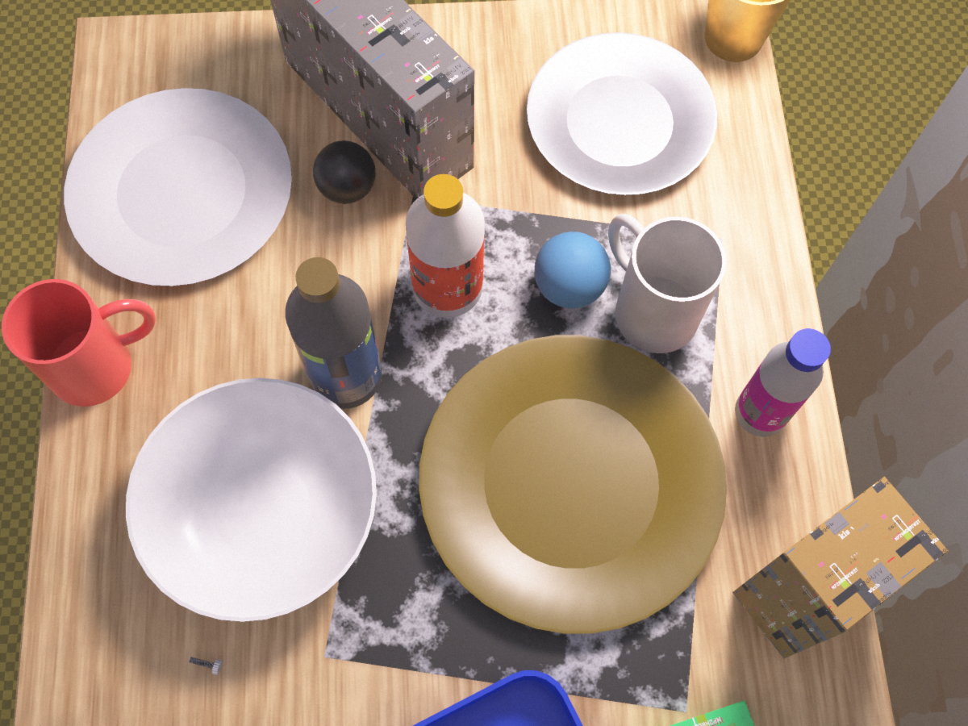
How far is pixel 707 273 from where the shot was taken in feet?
3.089

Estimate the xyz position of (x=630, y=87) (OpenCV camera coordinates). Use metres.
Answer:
(0.141, -0.266, 1.080)

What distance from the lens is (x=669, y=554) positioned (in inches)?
35.73

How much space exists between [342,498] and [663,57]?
0.524 meters

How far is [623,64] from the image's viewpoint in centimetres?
108.4

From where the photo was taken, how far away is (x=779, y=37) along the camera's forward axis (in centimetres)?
210.6

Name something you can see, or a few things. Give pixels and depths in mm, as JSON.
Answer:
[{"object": "ball", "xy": [344, 172], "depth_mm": 986}, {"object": "bottle", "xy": [782, 383], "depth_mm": 856}]

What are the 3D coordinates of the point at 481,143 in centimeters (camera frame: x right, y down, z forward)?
(-0.3, -20.8, 106.0)

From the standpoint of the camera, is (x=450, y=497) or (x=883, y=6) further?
(x=883, y=6)

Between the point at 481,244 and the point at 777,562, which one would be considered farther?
the point at 481,244

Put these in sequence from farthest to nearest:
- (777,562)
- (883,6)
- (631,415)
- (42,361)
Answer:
(883,6), (631,415), (42,361), (777,562)

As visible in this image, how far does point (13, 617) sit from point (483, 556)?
1.095 m

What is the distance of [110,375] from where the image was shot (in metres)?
0.937

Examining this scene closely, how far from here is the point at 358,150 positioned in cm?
99.7

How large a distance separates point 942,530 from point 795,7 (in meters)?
1.140

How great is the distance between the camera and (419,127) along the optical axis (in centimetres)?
91.7

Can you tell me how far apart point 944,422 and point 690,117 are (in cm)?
59.4

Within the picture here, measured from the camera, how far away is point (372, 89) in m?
0.939
